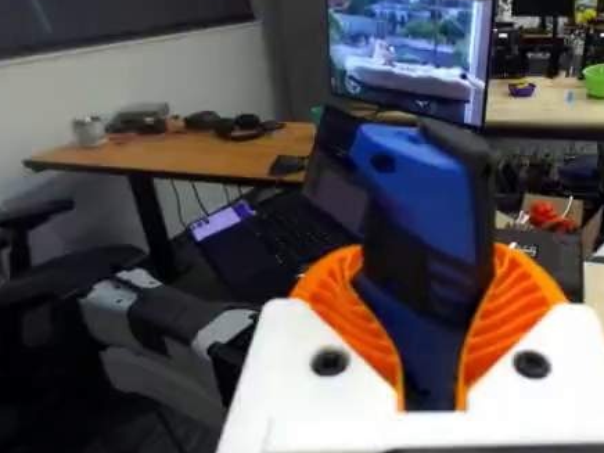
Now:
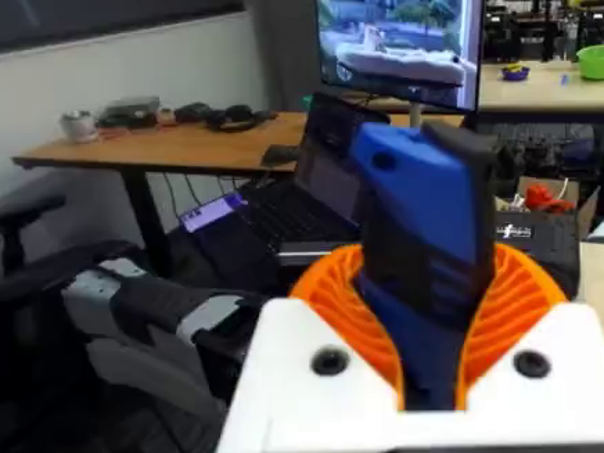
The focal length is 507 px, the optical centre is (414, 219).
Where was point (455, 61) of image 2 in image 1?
[463, 78]
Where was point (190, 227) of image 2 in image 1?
[198, 236]
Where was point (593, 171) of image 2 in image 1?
[597, 188]
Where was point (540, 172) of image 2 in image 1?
[544, 187]
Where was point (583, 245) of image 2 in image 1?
[587, 265]
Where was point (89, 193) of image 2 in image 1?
[96, 197]
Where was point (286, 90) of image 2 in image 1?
[294, 101]
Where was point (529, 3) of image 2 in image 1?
[536, 19]
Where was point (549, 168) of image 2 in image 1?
[552, 183]
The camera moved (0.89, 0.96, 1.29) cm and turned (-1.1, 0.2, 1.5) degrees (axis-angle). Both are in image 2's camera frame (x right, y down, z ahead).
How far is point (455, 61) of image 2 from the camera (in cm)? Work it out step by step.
Same point in image 1: (463, 78)
Lens distortion: small
Without the rotation = (463, 78) rotated by (1.1, -0.2, -1.5) degrees = (458, 66)
Shift in y = 66 - 61 = 5 px, too small to triangulate
Estimated depth ≈ 144.0 cm
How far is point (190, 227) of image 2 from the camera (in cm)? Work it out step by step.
Same point in image 1: (198, 236)
Lens distortion: small
Without the rotation = (198, 236) rotated by (1.1, -0.2, -1.5) degrees = (196, 232)
Shift in x = 196 - 190 = 6 px, too small to triangulate
Estimated depth ≈ 106.6 cm
